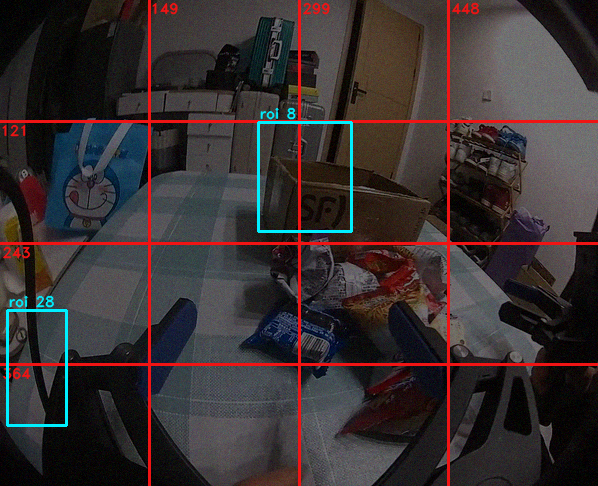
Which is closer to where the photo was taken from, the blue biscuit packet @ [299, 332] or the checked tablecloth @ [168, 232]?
The blue biscuit packet.
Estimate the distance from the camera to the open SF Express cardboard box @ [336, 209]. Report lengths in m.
0.301 m.
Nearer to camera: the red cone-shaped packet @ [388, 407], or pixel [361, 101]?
The red cone-shaped packet @ [388, 407].
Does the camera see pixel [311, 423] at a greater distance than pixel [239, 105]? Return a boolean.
False
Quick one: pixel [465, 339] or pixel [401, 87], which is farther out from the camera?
Pixel [401, 87].
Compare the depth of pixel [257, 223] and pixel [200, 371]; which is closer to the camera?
Pixel [200, 371].
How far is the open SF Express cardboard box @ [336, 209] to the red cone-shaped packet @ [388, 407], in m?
0.241 m.
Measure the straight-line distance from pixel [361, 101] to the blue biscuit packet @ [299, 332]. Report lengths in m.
3.191 m.
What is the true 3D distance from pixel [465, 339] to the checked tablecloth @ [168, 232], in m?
0.531 m.
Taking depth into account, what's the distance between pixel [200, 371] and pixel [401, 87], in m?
3.709 m.
